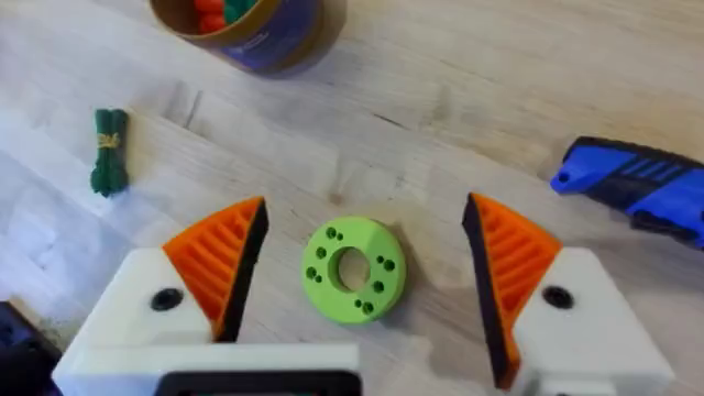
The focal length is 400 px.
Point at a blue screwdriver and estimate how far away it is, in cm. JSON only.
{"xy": [637, 188], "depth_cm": 25.3}
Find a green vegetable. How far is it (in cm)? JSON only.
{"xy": [108, 149], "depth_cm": 45.4}
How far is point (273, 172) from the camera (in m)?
0.398
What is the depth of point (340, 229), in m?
0.343
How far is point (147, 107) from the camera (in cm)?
47.0
